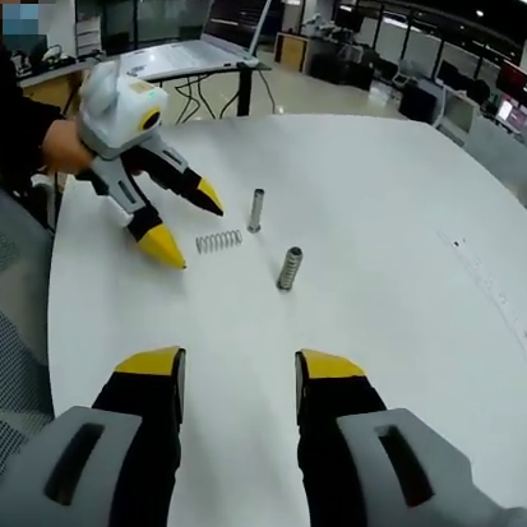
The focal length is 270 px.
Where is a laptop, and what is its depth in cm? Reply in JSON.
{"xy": [208, 56], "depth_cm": 47.1}
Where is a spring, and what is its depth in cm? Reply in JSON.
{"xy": [229, 239], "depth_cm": 32.7}
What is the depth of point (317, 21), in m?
3.76
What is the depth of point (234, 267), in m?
0.30
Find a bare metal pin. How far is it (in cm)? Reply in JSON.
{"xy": [254, 223], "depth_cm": 33.0}
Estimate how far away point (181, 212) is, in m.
0.35
